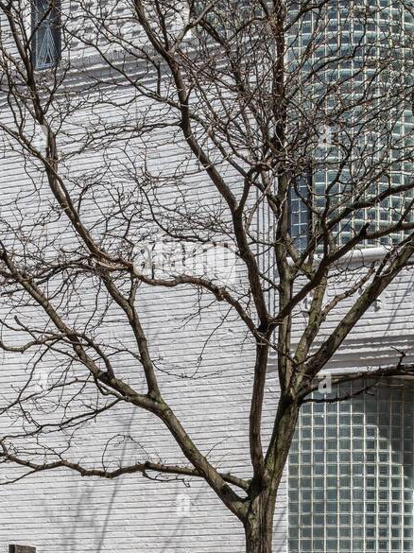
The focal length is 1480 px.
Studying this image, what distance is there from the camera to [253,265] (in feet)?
57.7

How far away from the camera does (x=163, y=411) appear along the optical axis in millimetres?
17795

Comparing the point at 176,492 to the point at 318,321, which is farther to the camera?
the point at 176,492

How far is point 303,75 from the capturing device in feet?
70.3

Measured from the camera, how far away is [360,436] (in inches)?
850

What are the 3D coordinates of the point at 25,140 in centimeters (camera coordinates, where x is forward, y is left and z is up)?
(1730, 213, 159)

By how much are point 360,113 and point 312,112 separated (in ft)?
2.13

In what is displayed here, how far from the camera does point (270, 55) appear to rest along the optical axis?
18351 millimetres

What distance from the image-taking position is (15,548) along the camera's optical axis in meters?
23.3

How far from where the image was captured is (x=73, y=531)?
917 inches

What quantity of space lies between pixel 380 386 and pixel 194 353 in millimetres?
2955

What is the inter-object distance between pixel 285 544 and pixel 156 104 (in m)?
7.31

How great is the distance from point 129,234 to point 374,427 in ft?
16.3

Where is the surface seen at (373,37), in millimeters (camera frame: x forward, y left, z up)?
(21908, -2462, 3530)

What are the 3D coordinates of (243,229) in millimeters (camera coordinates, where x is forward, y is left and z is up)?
(17350, -426, 554)

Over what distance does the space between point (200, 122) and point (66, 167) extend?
7.29 m

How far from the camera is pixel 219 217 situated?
68.6 ft

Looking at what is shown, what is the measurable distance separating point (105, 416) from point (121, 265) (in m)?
6.50

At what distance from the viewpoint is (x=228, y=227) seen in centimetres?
2199

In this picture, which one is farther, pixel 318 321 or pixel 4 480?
pixel 4 480
